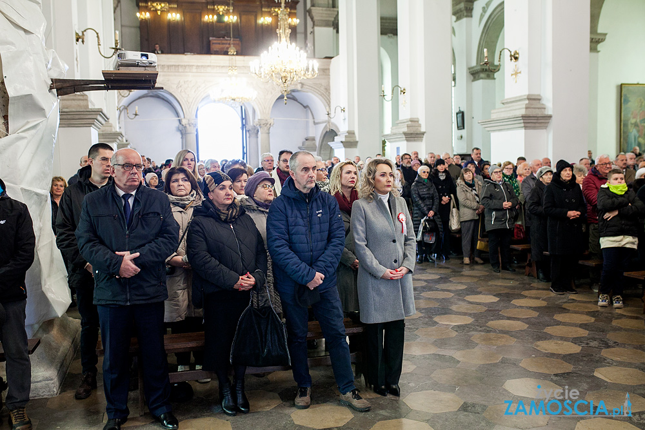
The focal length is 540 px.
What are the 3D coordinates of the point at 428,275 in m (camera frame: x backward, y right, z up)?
(-7.55, 1.48, -0.85)

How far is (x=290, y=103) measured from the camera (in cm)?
2334

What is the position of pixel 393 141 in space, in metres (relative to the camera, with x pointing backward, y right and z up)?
(-12.42, 1.64, 1.69)

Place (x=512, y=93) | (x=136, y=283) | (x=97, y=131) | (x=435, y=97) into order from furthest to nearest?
(x=435, y=97)
(x=512, y=93)
(x=97, y=131)
(x=136, y=283)

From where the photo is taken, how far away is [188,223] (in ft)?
13.2

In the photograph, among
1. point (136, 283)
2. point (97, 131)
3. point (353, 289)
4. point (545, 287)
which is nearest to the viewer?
point (136, 283)

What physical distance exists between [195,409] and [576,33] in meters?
8.65

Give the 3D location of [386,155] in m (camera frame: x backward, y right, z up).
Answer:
(-18.84, 2.21, 2.07)

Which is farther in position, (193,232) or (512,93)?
(512,93)

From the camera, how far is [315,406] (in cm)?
355

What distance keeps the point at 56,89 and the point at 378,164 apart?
107 inches

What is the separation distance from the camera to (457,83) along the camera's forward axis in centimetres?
1995

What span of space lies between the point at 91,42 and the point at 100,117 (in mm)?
2939

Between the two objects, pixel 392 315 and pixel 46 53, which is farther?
pixel 46 53

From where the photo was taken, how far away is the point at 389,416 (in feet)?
11.0

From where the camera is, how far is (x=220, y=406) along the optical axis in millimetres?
3592

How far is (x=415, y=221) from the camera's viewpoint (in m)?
8.48

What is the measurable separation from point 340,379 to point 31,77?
3110 millimetres

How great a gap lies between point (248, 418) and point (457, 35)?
19390 mm

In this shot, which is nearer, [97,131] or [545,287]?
[545,287]

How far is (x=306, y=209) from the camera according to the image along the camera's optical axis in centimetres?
353

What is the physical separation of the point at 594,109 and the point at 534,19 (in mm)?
8604

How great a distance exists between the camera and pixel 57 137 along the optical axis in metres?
7.33
